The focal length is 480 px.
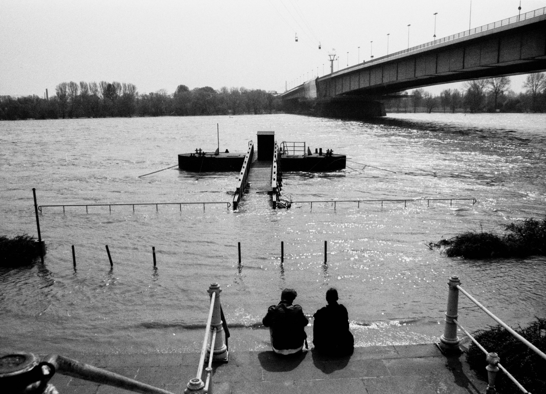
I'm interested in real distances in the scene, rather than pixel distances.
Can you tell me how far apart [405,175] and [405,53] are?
30402 mm

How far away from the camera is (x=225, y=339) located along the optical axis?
8641 millimetres

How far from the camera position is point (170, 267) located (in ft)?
62.7

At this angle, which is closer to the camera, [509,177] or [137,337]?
[137,337]

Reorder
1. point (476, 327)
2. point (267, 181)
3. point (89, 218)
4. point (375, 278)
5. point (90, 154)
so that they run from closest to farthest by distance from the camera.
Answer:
point (476, 327) < point (375, 278) < point (89, 218) < point (267, 181) < point (90, 154)

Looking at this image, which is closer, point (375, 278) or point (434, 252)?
point (375, 278)

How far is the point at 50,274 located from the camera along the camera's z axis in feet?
60.6

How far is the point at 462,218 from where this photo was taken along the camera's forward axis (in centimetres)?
2870

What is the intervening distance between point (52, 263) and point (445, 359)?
17.5 m

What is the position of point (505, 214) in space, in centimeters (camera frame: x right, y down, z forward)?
(1465, 109, 3044)

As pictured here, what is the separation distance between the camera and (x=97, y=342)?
39.9ft

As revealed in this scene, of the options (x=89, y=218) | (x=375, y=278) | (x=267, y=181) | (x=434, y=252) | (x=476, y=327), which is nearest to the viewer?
(x=476, y=327)

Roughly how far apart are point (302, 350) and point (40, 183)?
47901 mm

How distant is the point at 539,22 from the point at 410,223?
102 ft

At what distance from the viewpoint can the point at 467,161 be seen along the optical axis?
61875 mm

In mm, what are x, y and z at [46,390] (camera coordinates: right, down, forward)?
(-908, 775, 1938)

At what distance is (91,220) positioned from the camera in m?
29.0

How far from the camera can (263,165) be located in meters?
46.1

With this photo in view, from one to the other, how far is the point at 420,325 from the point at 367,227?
13.7 m

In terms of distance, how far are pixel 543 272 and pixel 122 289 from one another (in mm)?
14782

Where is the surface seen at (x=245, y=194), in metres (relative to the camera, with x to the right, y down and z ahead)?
(-2.01, -0.20, 35.12)

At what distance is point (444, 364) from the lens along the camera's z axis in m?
6.83

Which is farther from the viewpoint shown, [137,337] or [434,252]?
[434,252]
